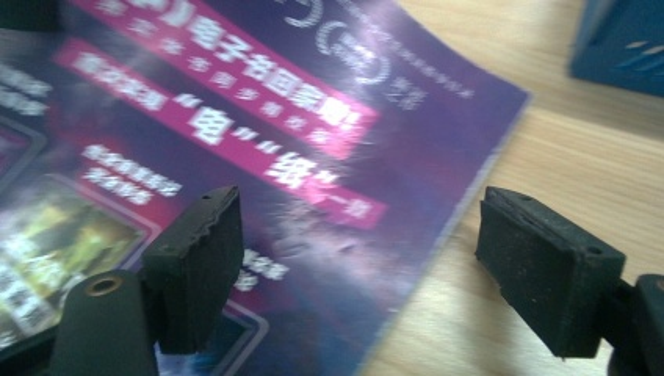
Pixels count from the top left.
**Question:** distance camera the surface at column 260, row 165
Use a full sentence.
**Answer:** The estimated depth of the surface at column 260, row 165 from the camera is 11.9 centimetres.

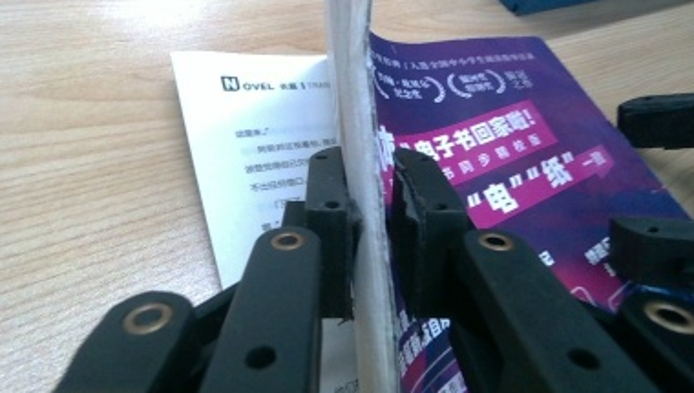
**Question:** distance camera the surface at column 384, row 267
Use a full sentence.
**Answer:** The estimated depth of the surface at column 384, row 267 from the camera is 8.6 centimetres.

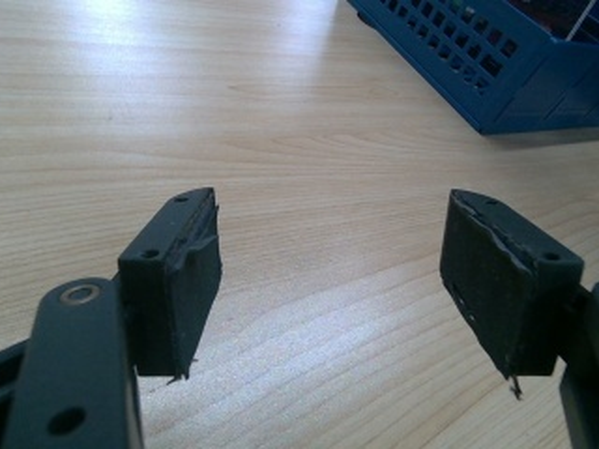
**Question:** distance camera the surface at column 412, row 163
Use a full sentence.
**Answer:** The estimated depth of the surface at column 412, row 163 from the camera is 28.6 centimetres.

